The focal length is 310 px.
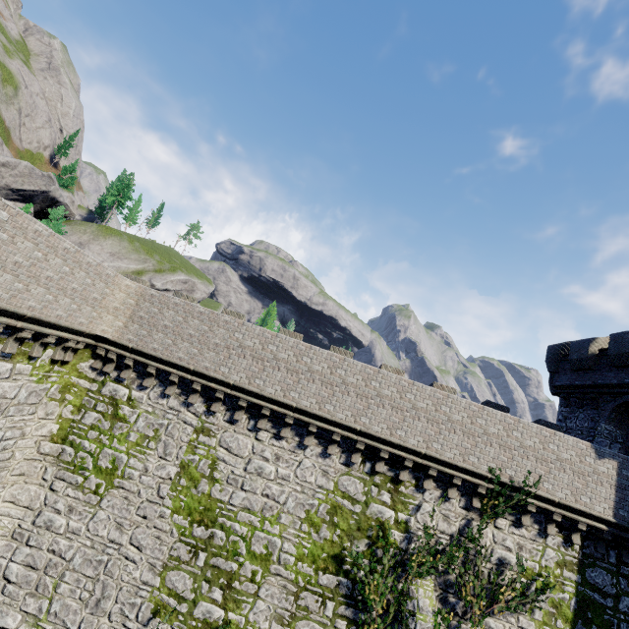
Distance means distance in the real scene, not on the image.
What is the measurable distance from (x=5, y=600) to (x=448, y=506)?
1644cm

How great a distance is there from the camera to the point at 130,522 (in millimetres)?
11828

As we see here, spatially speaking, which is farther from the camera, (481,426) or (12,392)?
(481,426)

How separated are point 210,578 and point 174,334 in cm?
919

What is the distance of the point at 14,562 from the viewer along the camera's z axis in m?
11.4

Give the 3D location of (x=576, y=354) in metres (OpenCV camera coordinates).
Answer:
(15.81, 2.40, 18.98)

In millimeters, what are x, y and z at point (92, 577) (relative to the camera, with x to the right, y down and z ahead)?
(-8005, 9496, 11359)

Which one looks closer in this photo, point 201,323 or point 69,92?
point 201,323

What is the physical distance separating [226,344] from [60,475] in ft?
26.0

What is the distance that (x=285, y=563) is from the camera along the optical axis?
461 inches

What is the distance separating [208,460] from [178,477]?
1.27 metres

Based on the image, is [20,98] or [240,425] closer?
[240,425]

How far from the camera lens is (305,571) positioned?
1169 centimetres

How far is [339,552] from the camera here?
39.0 ft

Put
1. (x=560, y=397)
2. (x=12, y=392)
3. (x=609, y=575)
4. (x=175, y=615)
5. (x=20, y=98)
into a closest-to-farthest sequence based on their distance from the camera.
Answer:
(x=12, y=392)
(x=175, y=615)
(x=609, y=575)
(x=560, y=397)
(x=20, y=98)

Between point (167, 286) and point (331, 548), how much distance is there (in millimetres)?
47940

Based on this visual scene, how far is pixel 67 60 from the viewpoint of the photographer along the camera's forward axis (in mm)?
79562

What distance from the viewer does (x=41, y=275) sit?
9.55 meters

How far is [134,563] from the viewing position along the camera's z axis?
37.8 feet

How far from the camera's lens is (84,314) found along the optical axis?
11727 mm

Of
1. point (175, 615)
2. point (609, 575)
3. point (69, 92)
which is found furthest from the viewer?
point (69, 92)

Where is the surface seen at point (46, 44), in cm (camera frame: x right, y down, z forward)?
(-6520, -6568, 7656)

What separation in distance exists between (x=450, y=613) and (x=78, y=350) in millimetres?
17409
